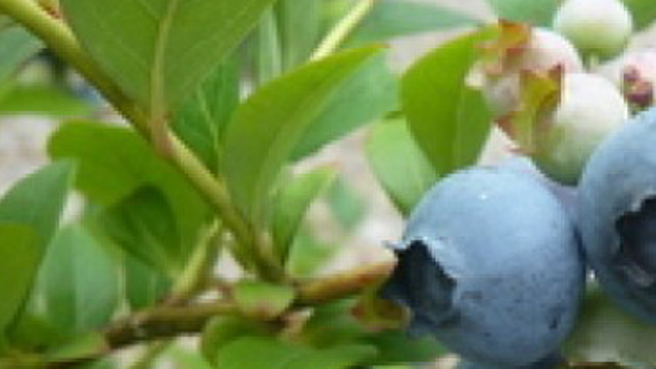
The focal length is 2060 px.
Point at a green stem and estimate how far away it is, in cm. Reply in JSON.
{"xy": [355, 15], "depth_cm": 20.9}
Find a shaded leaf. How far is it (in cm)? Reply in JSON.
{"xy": [447, 104], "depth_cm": 17.6}
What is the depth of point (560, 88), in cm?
14.5
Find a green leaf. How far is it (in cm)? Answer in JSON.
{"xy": [278, 128], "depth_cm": 16.1}
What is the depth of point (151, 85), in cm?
15.5
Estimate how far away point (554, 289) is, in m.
0.140
